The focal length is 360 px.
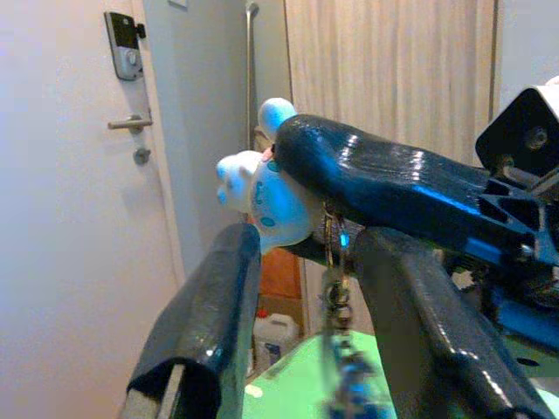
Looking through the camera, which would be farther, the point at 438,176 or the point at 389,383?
the point at 438,176

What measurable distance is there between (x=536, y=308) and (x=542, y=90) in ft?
0.283

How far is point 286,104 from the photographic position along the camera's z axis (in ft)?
0.424

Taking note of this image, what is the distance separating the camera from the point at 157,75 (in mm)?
873

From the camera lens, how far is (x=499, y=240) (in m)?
0.092

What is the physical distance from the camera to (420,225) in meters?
0.094

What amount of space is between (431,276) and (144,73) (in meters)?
0.934

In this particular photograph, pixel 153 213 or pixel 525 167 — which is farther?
pixel 153 213

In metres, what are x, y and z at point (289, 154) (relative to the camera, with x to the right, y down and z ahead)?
(0.002, -0.016, 0.105)

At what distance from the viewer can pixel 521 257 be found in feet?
0.298

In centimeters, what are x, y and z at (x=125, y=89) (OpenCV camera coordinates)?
(-37.3, -28.4, 83.5)

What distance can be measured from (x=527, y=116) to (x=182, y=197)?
34.58 inches

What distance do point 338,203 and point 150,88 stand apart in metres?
0.890

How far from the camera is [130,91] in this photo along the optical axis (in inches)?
33.21

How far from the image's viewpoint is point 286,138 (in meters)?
0.106

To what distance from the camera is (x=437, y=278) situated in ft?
0.223

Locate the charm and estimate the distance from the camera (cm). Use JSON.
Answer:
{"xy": [258, 187], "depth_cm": 12.0}
